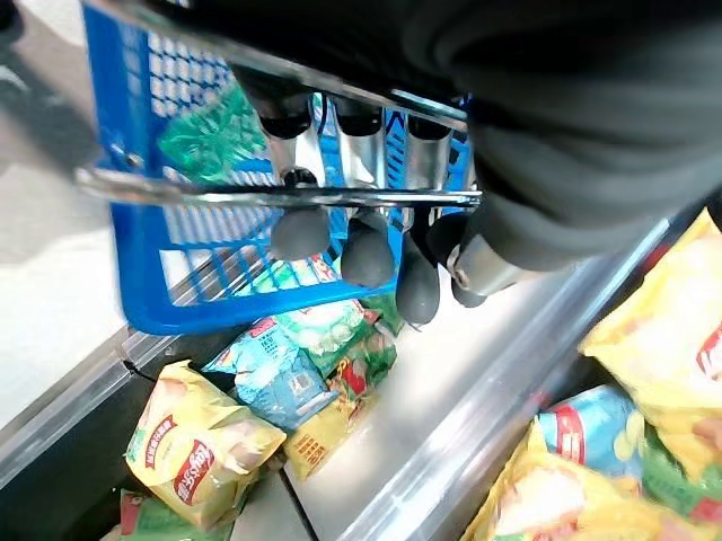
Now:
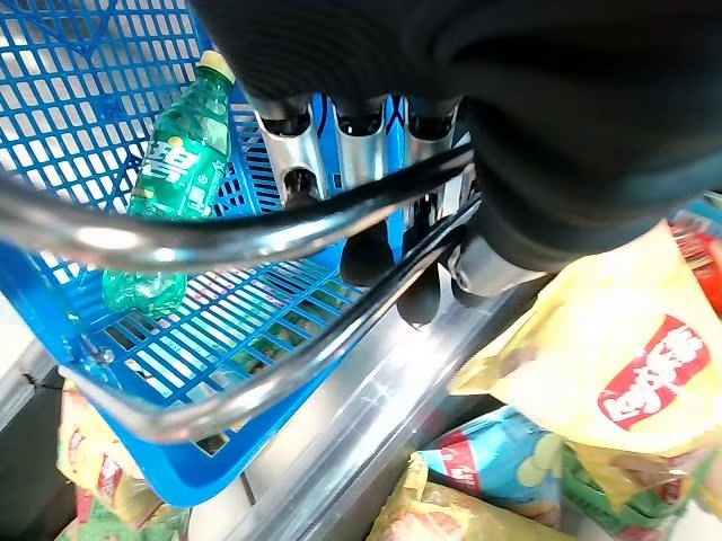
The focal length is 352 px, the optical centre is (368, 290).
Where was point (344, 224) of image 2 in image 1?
moved
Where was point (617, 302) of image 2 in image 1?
[698, 288]
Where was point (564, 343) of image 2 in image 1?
[667, 313]
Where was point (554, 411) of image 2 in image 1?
[661, 368]
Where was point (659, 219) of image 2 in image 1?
on the gripper
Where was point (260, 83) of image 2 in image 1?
on the gripper
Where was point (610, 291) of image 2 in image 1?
[693, 281]
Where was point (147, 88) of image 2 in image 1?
hidden
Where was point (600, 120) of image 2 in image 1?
on the gripper
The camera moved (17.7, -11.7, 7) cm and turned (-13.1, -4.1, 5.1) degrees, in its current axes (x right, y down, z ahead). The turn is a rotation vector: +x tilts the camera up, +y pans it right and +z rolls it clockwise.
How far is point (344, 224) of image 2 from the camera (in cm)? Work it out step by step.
In image 1: it moved, so can't triangulate
Estimated depth ~ 7.3 cm
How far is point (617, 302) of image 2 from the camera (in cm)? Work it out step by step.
In image 1: (698, 288)
Lens distortion: small
With the camera's turn undone = (698, 288) rotated by (13.1, 4.1, -5.1) degrees = (758, 168)
Shift in x = 758 - 617 = 141 px
Pixels from centre = 758 - 368 = 390 px
Depth = (focal length * move right - pixels from centre * move ahead) / shift = (352 * 17.7 - 390 * 7) / 141 = (6230.4 - 2730) / 141 = 3500.4 / 141 = 24.8 cm
